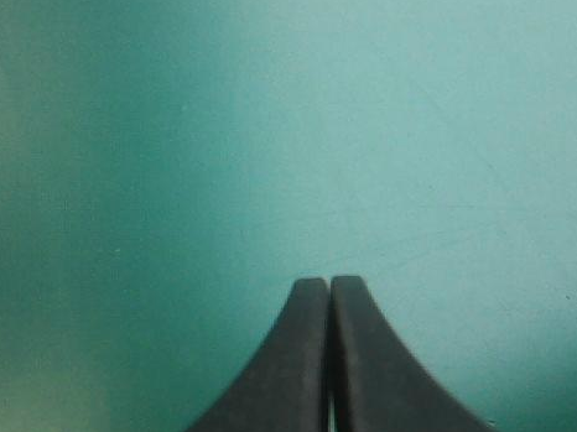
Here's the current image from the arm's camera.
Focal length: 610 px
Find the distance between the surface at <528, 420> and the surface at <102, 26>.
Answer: 30.5 cm
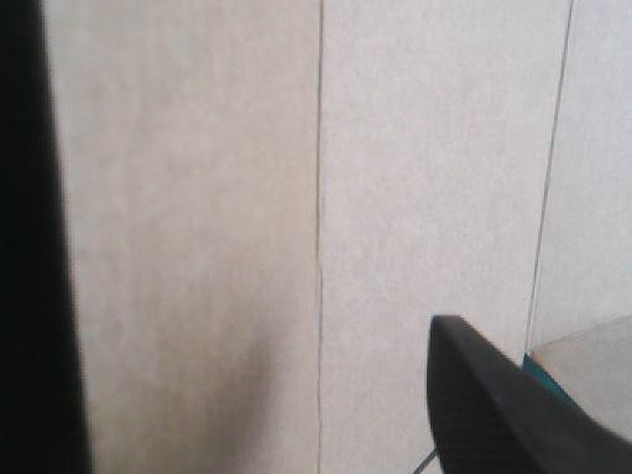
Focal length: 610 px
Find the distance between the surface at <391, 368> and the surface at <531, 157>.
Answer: 11.8 cm
